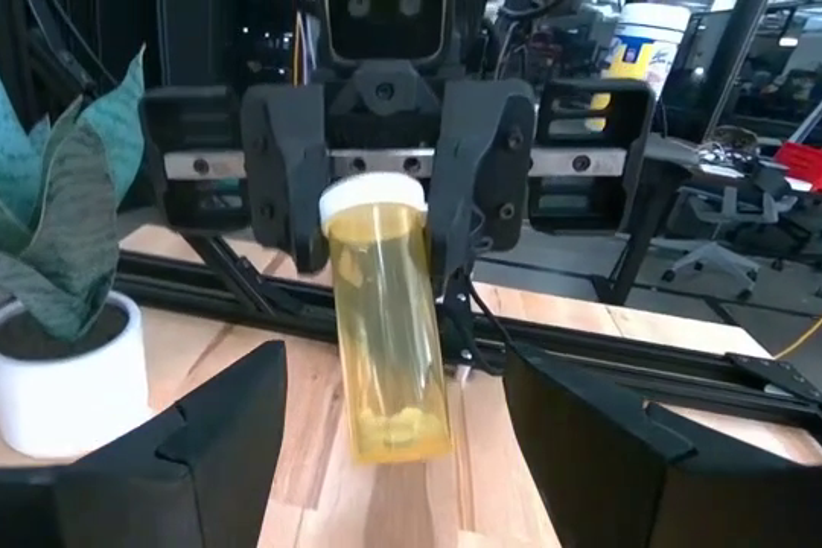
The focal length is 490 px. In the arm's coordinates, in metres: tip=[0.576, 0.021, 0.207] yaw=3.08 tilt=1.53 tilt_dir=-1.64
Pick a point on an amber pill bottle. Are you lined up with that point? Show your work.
Amber pill bottle: at (385, 326)
Spot straight below the gripper: (404, 357)
Gap right in the picture: about -0.004 m
Gap up in the picture: about 0.005 m
Picture right, in the arm's axes = (cos(yaw), sin(yaw)) = (cos(3.08), sin(3.08)) = (-0.998, 0.062)
Picture up, in the arm's axes = (-sin(yaw), cos(yaw)) = (-0.062, -0.998)
Move = gap right * picture right + gap up * picture up = -0.004 * (-0.998, 0.062) + 0.005 * (-0.062, -0.998) = (0.004, -0.005) m
New position = tip + move = (0.576, 0.021) + (0.004, -0.005) = (0.580, 0.016) m
Length of the move = sqrt(0.004^2 + (-0.005)^2) = 0.006 m
Lined up (within 0.02 m)? 0.006 < 0.02, so yes
